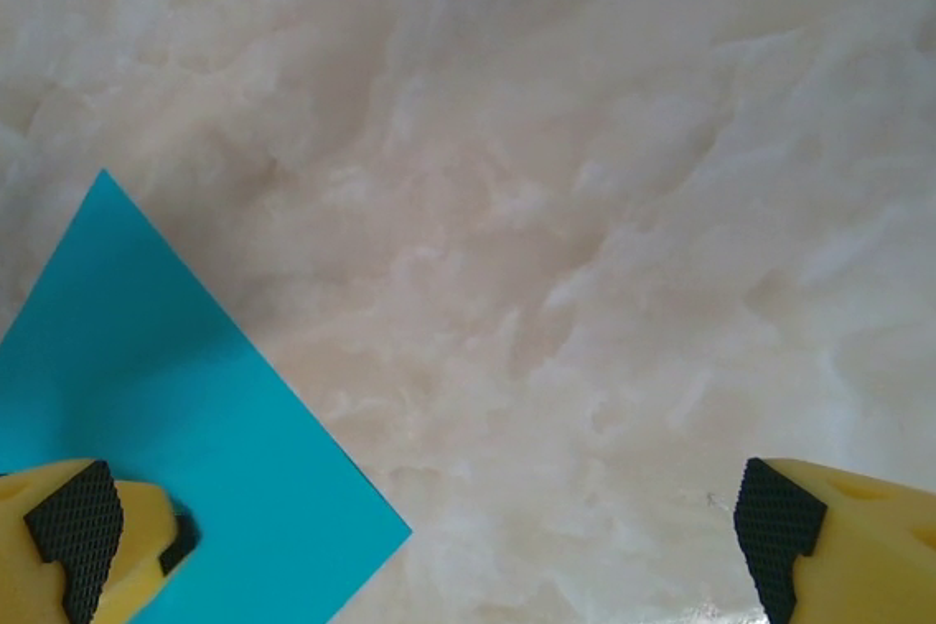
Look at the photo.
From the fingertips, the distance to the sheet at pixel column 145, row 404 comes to twenty-one centimetres.
